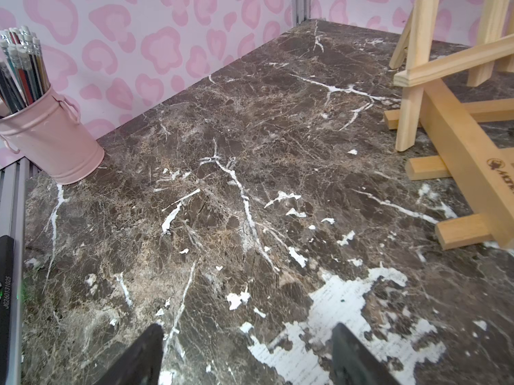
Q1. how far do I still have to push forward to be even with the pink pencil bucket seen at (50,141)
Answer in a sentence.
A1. Along the tool axis, the pink pencil bucket seen at (50,141) sits beyond the tool tip by 26.7 centimetres.

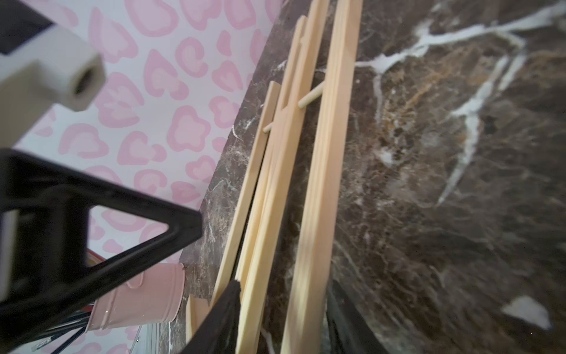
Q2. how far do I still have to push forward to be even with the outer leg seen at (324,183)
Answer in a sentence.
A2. Along the tool axis, the outer leg seen at (324,183) sits beyond the tool tip by 2.5 centimetres.

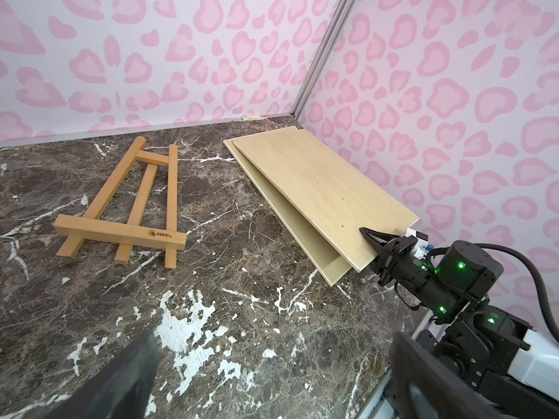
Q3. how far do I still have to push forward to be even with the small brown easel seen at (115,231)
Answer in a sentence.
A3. Along the tool axis, the small brown easel seen at (115,231) sits beyond the tool tip by 26.9 centimetres.

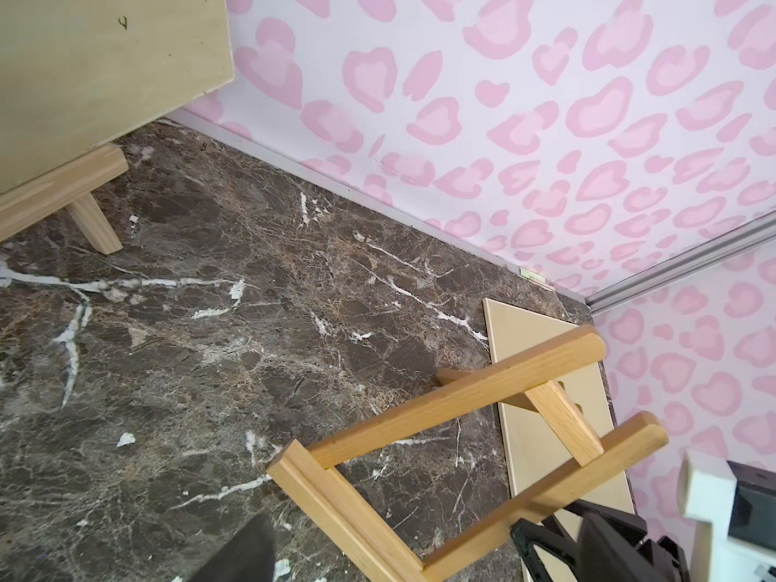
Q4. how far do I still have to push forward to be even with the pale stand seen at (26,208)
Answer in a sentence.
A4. Along the tool axis, the pale stand seen at (26,208) sits beyond the tool tip by 15.1 centimetres.

